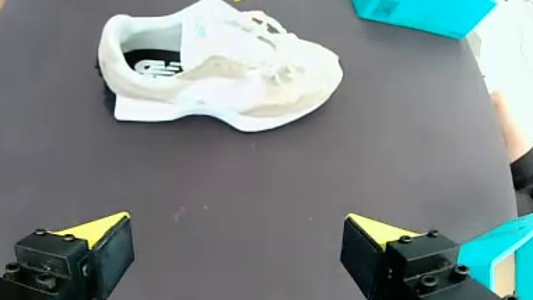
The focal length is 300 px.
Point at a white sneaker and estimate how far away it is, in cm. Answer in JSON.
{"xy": [223, 62], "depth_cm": 26.5}
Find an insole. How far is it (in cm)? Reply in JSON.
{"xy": [151, 62], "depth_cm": 32.6}
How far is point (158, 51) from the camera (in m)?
0.33
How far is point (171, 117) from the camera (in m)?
0.34
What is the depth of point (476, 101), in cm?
45.5
